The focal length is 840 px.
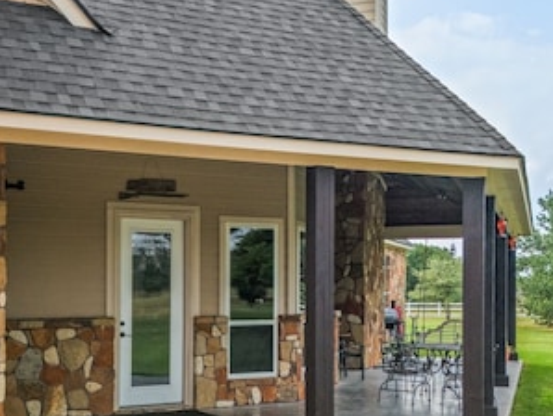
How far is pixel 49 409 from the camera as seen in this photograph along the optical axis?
27.4 feet

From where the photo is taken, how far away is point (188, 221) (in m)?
9.28

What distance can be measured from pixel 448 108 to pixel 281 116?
190cm

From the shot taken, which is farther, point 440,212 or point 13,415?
point 440,212

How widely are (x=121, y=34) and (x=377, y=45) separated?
2781mm

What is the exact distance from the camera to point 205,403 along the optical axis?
30.3 ft

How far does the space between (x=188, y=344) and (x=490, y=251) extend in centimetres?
340

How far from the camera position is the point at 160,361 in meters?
9.10

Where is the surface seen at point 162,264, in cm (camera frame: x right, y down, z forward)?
(-125, 62, 913)

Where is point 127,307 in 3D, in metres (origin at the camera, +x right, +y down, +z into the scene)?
(-1.59, 1.06, 8.86)

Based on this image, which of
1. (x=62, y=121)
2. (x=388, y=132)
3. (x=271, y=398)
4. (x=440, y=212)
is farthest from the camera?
(x=440, y=212)

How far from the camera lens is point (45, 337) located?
8367mm

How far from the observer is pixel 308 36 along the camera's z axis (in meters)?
8.07

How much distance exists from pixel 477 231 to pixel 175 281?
3458mm

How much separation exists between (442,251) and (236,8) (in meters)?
45.3

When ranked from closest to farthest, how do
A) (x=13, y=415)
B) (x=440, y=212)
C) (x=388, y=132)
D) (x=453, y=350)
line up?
(x=388, y=132)
(x=13, y=415)
(x=453, y=350)
(x=440, y=212)

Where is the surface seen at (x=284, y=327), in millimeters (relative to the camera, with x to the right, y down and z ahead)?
(99, 1418, 9831)

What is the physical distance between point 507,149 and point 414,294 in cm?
4154

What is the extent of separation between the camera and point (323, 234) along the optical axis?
677 cm

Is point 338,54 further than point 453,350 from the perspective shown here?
No

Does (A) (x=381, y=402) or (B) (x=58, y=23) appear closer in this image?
(B) (x=58, y=23)

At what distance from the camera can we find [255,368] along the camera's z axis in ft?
31.7

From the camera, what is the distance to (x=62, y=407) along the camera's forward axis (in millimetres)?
8423
